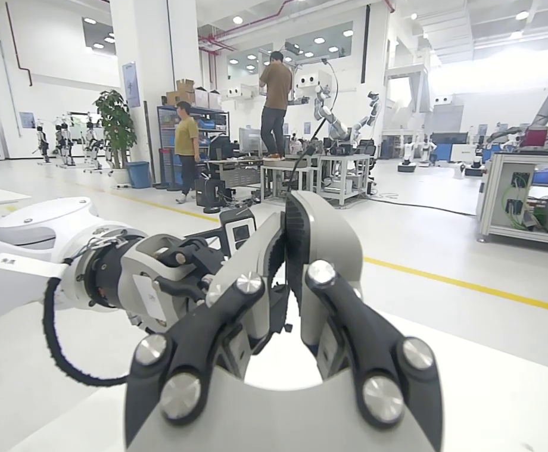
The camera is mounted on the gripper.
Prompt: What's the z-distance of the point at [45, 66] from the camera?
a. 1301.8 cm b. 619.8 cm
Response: b. 619.8 cm

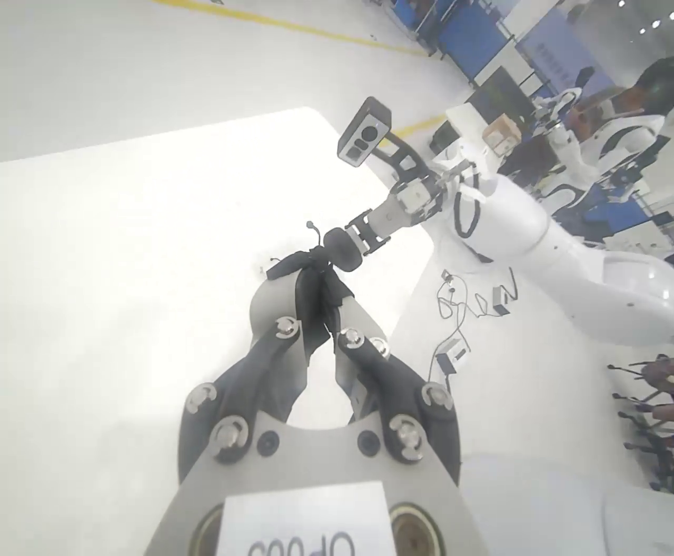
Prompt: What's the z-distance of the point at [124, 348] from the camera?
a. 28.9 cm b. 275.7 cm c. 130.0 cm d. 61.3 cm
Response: a. 28.9 cm

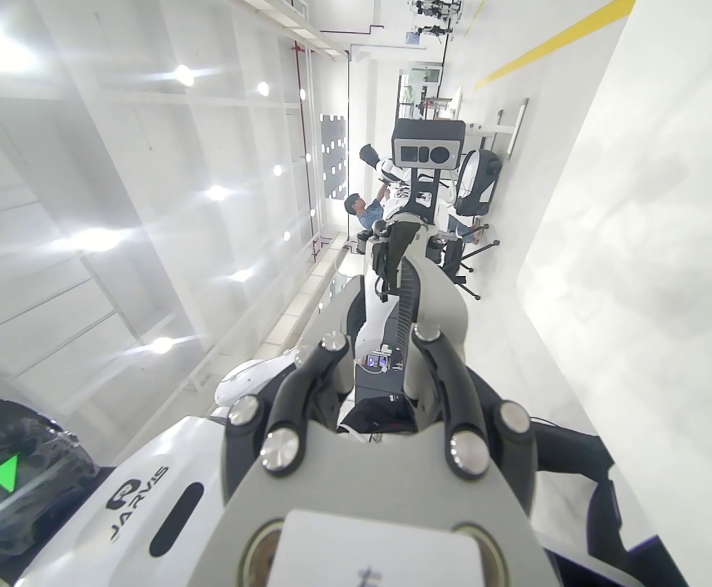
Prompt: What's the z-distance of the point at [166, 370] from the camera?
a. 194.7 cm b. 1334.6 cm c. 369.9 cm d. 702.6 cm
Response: c. 369.9 cm

